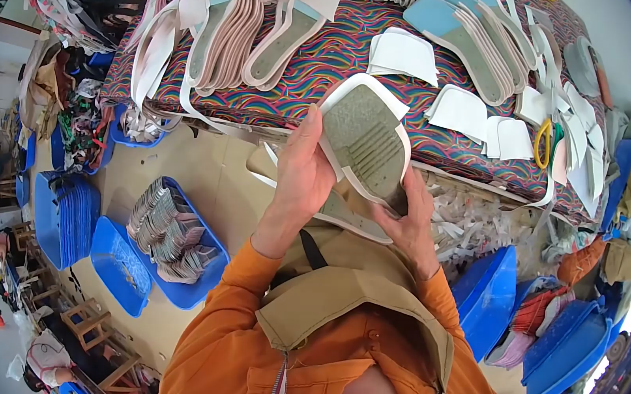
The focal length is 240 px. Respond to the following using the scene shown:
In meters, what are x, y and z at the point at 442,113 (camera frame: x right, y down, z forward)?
(0.212, -0.138, 0.349)

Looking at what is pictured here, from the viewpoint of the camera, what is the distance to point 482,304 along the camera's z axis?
1041mm

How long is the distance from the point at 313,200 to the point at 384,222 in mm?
108

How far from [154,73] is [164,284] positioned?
3.802ft

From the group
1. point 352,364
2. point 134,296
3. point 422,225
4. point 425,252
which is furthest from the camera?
point 134,296

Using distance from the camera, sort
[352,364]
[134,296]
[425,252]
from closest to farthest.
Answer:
[352,364]
[425,252]
[134,296]

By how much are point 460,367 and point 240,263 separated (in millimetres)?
335

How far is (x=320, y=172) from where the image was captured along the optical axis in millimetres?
279

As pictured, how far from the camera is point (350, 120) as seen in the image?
0.24m

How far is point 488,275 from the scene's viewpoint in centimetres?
77.0

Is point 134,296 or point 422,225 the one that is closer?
point 422,225

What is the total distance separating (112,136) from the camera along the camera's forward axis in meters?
1.04

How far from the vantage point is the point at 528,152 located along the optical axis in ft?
1.12

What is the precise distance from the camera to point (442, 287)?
1.150 ft

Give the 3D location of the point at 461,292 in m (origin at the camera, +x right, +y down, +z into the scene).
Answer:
(0.601, 0.393, 0.807)

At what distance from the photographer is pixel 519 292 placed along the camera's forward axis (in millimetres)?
928

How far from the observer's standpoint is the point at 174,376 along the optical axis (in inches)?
5.46

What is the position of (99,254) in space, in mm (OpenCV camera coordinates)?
(-1601, 447, 1231)

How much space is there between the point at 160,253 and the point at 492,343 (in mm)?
1806

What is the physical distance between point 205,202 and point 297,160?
1.10m

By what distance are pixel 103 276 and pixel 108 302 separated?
718 millimetres

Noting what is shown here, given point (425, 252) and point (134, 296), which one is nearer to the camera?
point (425, 252)

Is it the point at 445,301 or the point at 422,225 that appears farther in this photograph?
the point at 445,301
